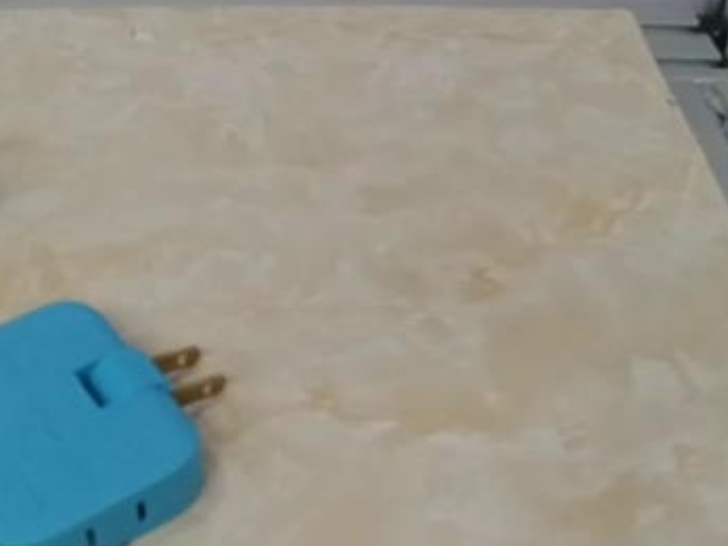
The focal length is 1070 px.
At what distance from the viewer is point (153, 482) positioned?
0.228m

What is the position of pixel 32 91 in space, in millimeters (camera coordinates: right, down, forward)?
(-119, -65, 371)

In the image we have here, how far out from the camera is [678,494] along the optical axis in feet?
0.817

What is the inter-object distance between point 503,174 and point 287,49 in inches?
4.21

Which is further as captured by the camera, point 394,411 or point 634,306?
point 634,306

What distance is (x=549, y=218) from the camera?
32.7 centimetres

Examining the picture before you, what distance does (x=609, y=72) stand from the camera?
1.296ft

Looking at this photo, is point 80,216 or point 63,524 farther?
point 80,216

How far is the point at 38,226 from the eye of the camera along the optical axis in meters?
0.314

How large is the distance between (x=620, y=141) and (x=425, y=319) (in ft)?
0.378

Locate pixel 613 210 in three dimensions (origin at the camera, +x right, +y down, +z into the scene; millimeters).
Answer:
(79, -20, 332)

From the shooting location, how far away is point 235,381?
0.272 metres

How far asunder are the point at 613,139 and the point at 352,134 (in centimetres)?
9.1

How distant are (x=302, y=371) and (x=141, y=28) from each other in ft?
0.637

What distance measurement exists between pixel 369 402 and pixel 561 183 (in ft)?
0.374

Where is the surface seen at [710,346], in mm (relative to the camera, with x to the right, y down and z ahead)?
(96, 21, 287)

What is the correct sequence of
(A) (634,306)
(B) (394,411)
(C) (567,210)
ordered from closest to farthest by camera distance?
(B) (394,411) < (A) (634,306) < (C) (567,210)

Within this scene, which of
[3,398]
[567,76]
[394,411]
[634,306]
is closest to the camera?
[3,398]

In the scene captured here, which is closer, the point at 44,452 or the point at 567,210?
the point at 44,452

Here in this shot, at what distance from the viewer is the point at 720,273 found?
311 mm

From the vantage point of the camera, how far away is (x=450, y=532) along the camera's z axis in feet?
0.788

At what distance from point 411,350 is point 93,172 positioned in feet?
0.408

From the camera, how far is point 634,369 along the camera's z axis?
28.0 cm
